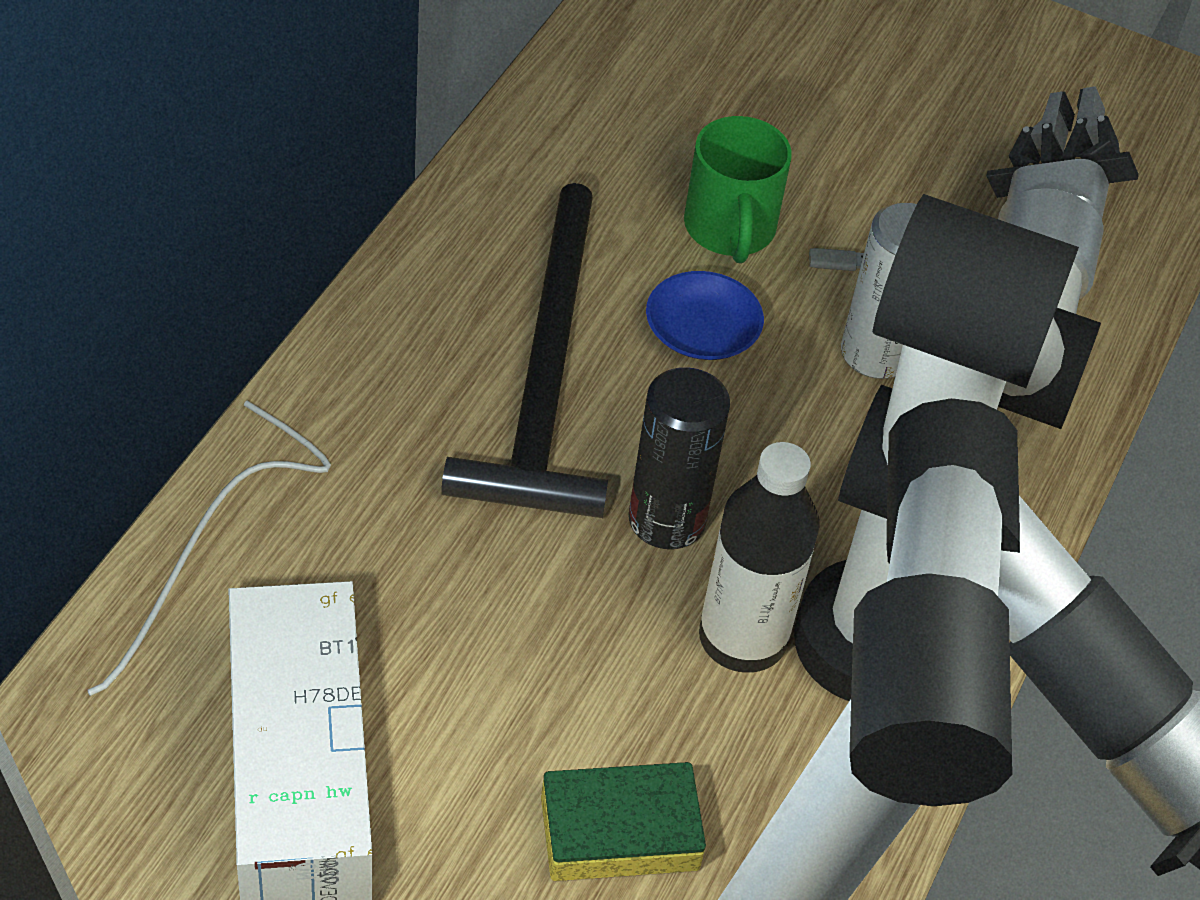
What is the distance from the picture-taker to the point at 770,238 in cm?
165.6

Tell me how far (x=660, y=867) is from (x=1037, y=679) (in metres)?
0.376

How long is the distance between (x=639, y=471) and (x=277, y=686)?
286mm

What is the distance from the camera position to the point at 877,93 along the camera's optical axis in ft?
5.829

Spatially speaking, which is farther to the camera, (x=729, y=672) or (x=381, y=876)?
(x=729, y=672)

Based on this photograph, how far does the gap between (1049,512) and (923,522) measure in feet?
1.980

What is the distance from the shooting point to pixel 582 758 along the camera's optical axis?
1367mm

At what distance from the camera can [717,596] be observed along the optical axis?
1376mm

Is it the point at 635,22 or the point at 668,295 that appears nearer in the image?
the point at 668,295

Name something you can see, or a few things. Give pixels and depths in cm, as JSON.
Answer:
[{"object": "hammer", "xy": [541, 391], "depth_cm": 151.7}, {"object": "sponge", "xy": [622, 821], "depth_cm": 130.8}]

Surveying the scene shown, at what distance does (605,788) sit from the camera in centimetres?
132.1

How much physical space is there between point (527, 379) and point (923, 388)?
0.443 m

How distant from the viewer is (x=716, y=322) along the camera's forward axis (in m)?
1.600

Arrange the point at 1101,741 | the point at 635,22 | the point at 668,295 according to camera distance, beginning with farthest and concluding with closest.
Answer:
the point at 635,22, the point at 668,295, the point at 1101,741

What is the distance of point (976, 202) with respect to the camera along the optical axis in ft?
5.601

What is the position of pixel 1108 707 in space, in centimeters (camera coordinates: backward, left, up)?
(-99.1, -23.0, -11.7)

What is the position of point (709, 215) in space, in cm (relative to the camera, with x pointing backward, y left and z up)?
(-162.5, -8.1, 17.4)

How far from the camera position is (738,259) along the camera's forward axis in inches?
63.11
